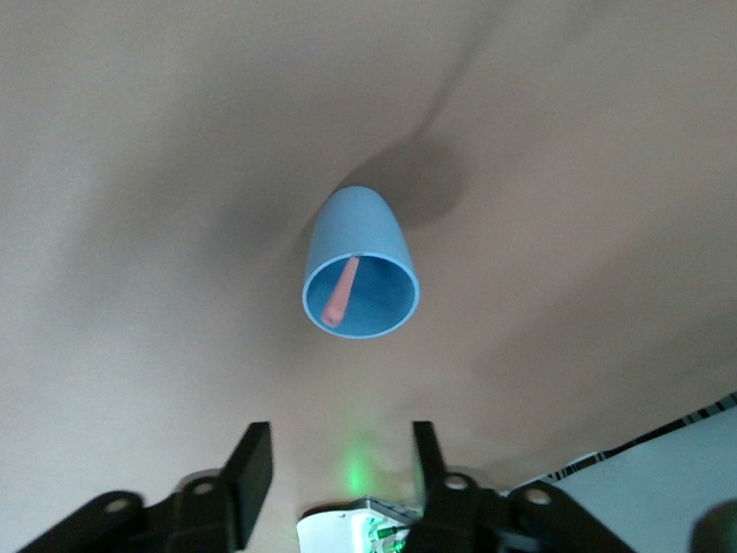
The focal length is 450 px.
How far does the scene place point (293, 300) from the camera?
0.436m

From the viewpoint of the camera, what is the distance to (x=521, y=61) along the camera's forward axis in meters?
0.301

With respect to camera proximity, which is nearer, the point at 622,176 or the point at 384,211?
the point at 384,211

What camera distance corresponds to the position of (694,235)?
0.415 metres

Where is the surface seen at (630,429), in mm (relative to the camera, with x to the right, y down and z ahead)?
(385, 224, 657)

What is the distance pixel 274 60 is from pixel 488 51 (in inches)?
5.60

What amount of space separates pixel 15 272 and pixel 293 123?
0.290m

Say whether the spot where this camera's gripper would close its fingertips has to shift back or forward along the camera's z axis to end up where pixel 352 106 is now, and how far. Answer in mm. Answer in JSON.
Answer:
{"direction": "forward", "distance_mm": 150}

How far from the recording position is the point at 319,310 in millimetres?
297

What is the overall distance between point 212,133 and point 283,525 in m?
0.760

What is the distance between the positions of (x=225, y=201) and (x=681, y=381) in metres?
0.605

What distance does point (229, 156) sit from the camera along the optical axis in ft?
1.092

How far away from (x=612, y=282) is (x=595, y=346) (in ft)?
0.339

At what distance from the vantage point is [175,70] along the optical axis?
290mm

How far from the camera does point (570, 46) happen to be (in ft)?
0.974

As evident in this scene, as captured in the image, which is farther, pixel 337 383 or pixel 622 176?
pixel 337 383

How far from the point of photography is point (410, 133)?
33.0 cm

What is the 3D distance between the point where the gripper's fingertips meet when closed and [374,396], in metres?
0.403

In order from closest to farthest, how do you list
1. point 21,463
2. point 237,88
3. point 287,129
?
point 237,88
point 287,129
point 21,463

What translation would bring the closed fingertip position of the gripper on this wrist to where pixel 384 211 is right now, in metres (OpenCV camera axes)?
(0.020, -0.109, 0.165)

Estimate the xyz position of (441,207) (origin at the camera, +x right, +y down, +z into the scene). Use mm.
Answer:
(59, -59, 376)

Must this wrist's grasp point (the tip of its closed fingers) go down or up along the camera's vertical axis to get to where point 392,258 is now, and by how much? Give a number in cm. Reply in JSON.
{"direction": "up", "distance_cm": 7.2}

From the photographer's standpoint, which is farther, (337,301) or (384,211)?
(384,211)

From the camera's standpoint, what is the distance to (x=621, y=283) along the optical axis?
17.79 inches

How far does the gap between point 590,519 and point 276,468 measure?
2.111ft

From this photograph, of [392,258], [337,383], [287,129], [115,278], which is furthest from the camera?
[337,383]

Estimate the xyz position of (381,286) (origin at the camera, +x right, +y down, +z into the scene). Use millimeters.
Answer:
(8, 6, 336)
